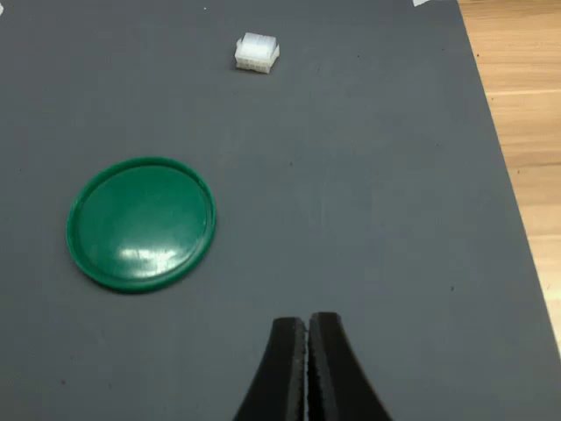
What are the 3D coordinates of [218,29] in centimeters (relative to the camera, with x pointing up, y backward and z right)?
(13.9, -41.1, -4.8)

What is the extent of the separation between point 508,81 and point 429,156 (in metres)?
0.087

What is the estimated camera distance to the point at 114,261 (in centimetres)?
30.9

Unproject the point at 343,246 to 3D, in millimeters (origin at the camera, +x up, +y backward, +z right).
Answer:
(-21, -311, 36)

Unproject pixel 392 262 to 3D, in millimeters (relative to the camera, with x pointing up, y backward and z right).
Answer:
(-30, -304, 64)

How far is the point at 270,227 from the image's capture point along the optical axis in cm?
32.0

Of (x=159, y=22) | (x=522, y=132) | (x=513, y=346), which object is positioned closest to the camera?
(x=513, y=346)

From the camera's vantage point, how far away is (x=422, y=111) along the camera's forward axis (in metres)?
0.358

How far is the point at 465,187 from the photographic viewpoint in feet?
1.074

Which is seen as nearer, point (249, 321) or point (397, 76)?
point (249, 321)

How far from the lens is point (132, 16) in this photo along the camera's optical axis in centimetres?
42.3

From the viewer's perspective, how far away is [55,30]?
16.48 inches

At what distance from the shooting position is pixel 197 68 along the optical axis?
1.279 ft

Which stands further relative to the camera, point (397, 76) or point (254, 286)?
point (397, 76)

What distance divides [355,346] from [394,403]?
3.3cm

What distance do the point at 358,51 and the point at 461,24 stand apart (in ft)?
0.263

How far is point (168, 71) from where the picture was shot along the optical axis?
0.390 meters

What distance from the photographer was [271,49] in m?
0.379

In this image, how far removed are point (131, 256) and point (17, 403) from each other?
93mm

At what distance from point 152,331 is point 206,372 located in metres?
0.038

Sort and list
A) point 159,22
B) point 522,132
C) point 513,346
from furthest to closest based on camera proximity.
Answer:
point 159,22 → point 522,132 → point 513,346

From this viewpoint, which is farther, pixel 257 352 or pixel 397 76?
pixel 397 76

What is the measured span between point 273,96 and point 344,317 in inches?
6.50
